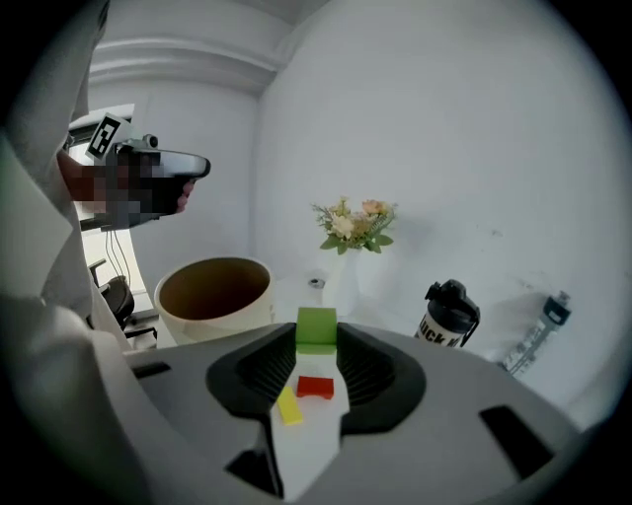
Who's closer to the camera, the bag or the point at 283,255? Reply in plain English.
I can't find the bag in this picture.

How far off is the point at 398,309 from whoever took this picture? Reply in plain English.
The point at 398,309 sits about 40.6 centimetres away.

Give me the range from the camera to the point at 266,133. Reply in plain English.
That's 87.9 centimetres.

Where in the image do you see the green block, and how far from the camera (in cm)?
317,328, 10.6 centimetres

